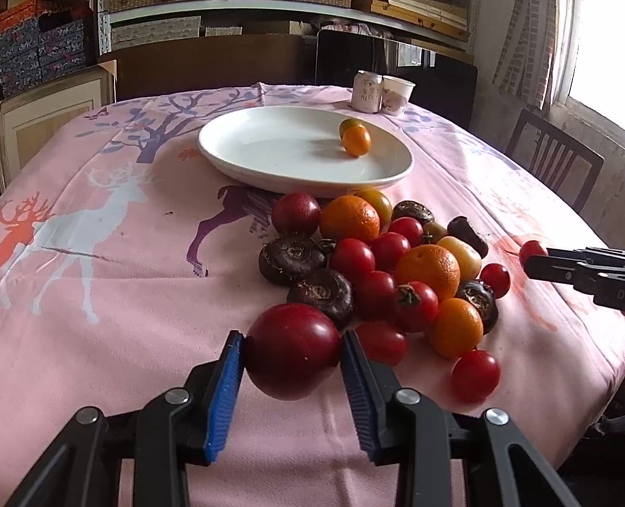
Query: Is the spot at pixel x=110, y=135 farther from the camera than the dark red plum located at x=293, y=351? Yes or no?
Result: Yes.
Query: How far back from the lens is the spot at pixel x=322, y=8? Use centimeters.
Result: 106.4 centimeters from the camera.
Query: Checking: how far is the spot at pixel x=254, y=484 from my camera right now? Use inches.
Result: About 4.1 inches.
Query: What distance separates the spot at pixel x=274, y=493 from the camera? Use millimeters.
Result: Close to 100 millimeters.
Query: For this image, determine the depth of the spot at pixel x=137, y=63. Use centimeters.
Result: 93.2 centimeters from the camera.
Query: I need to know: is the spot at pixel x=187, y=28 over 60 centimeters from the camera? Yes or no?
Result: Yes.
